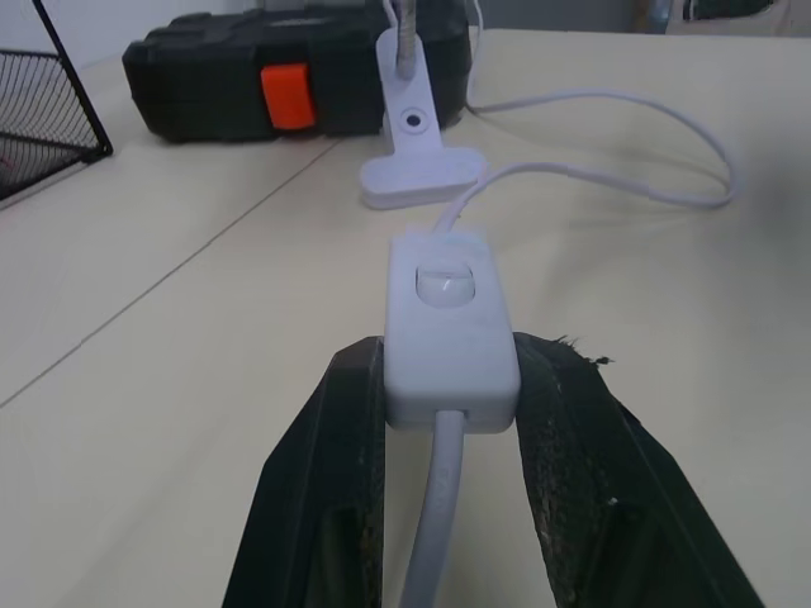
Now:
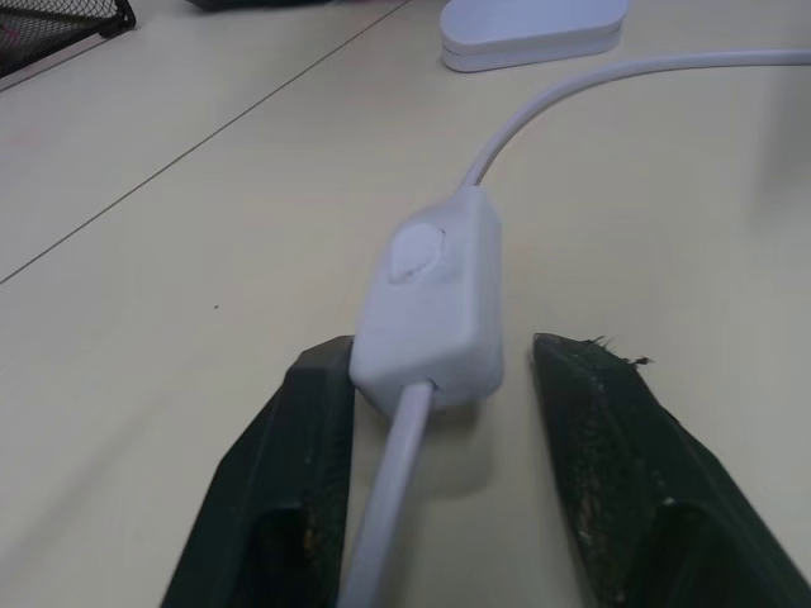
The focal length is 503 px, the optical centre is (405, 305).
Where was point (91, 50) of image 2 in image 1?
[74, 174]
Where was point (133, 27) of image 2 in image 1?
[110, 155]
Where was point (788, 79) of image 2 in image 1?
[584, 223]
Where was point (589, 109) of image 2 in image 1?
hidden
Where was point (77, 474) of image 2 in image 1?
[128, 504]
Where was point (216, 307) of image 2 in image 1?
[210, 389]
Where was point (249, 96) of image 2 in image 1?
[217, 224]
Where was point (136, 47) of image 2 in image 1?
[115, 173]
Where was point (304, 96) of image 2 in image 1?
[261, 225]
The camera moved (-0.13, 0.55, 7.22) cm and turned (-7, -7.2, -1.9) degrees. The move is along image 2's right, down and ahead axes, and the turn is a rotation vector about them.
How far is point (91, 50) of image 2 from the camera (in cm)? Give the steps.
Match in image 1: (74, 174)
Lens distortion: small
Corrected for the turn = (74, 174) rotated by (7, 7.2, 1.9) degrees = (152, 108)
Parallax in x = 152 - 91 = 61 px
Pixels from centre = 152 - 405 = -253 px
Depth = (focal length * move right - pixels from centre * move ahead) / parallax = (503 * (-0.13) - (-253) * 7.22) / 61 = (-65.39 - (-1826.66)) / 61 = 1761.27 / 61 = 28.9 cm
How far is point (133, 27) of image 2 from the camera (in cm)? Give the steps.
Match in image 1: (110, 155)
Lens distortion: small
Corrected for the turn = (110, 155) rotated by (7, 7.2, 1.9) degrees = (185, 88)
Parallax in y = 88 - 27 = 61 px
Pixels from centre = 88 - 305 = -217 px
Depth = (focal length * move down - pixels from centre * move ahead) / parallax = (503 * 0.55 - (-217) * 7.22) / 61 = (276.65 - (-1566.74)) / 61 = 1843.39 / 61 = 30.2 cm
